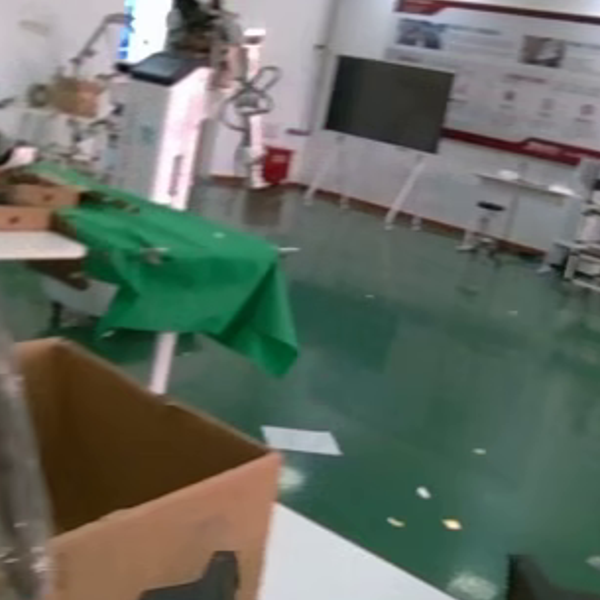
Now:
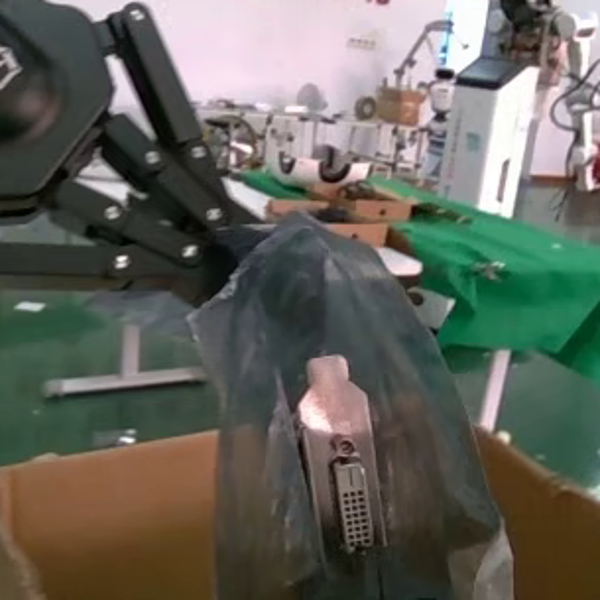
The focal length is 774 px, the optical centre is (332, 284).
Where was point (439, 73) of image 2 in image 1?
[118, 67]
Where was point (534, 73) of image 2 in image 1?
[205, 74]
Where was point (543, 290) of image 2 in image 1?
[205, 275]
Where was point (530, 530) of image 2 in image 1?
[146, 441]
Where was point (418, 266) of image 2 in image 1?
[80, 250]
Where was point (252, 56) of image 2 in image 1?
out of view
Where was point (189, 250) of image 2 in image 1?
out of view
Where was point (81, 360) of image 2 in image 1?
out of view
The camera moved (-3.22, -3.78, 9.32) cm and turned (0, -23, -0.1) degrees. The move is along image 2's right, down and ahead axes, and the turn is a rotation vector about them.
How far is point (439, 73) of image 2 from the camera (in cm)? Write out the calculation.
Same point in image 1: (118, 67)
Lens distortion: small
With the camera's turn undone = (118, 67) rotated by (0, 23, 0.1) degrees = (435, 73)
Disparity in x = 435 - 439 = -4 px, too small to triangulate
Depth by eye ≈ 761.3 cm
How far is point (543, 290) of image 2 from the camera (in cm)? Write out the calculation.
Same point in image 1: (205, 275)
Lens distortion: small
With the camera's turn undone = (205, 275) rotated by (0, 23, 0.1) degrees = (520, 275)
Disparity in x = 520 - 543 = -23 px
Pixels from centre = 520 - 332 = 188 px
Depth = (focal length × move right - pixels from centre × move ahead) / disparity = (774 × (-3.22) - 188 × 9.32) / (-23) = (-2492.28 - 1752.16) / (-23) = -4244.44 / (-23) = 184.5 cm
